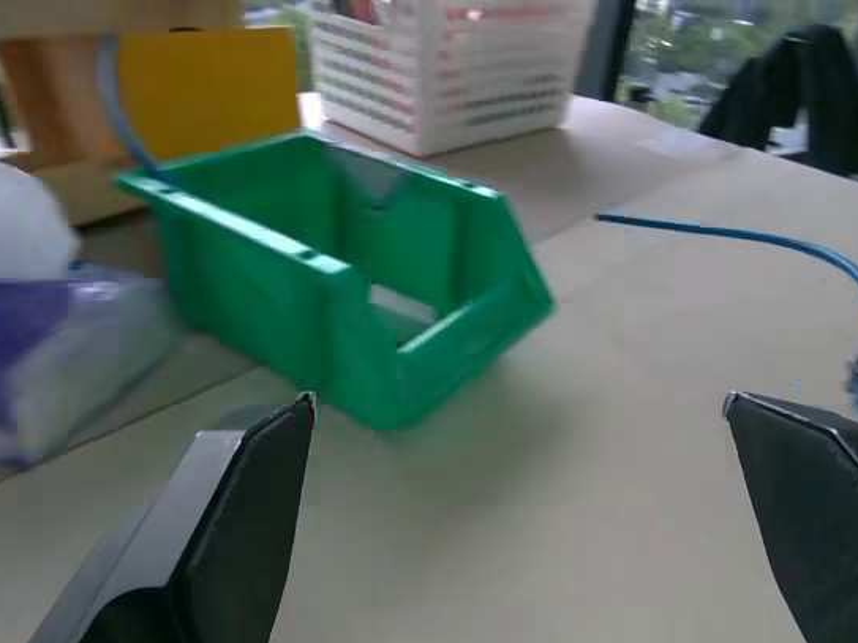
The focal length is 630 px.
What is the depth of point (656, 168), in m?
0.613
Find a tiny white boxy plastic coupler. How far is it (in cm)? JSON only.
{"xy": [429, 78], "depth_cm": 52.6}
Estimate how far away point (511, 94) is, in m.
0.607
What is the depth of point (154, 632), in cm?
6.1
